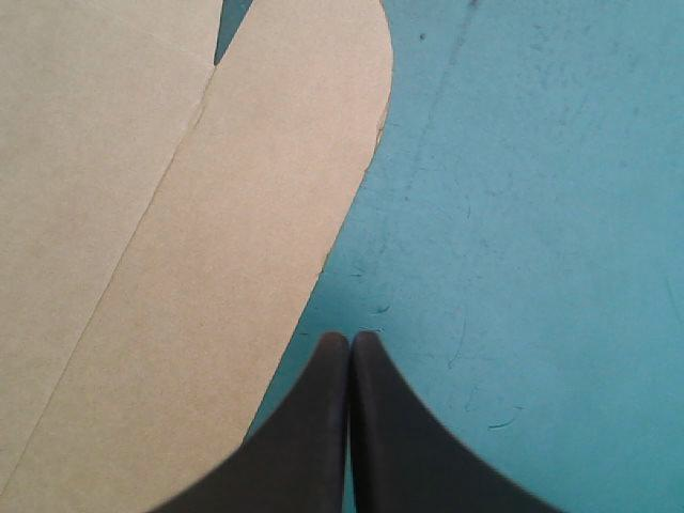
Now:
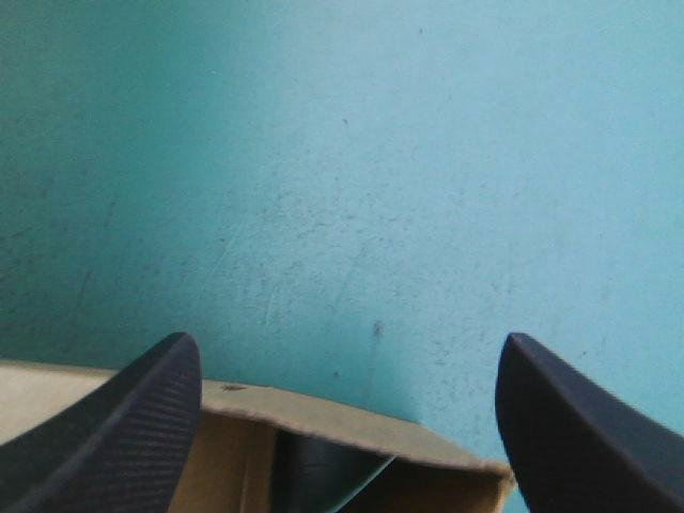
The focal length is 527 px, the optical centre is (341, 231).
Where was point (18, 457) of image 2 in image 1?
on the gripper
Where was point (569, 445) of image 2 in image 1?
on the gripper
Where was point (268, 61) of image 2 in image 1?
out of view
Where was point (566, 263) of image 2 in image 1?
out of view
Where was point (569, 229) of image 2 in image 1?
out of view
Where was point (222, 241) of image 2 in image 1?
out of view
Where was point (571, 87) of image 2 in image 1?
out of view
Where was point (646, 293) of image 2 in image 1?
out of view
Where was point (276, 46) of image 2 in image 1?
out of view
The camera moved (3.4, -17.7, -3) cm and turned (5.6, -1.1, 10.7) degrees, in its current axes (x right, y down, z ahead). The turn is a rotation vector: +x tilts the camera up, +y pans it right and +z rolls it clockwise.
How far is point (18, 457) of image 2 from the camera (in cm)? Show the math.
Same point in image 1: it moves with the camera, so can't triangulate
Depth ≈ 7.2 cm
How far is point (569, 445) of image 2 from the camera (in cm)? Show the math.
Same point in image 1: it moves with the camera, so can't triangulate
Depth ≈ 8.8 cm
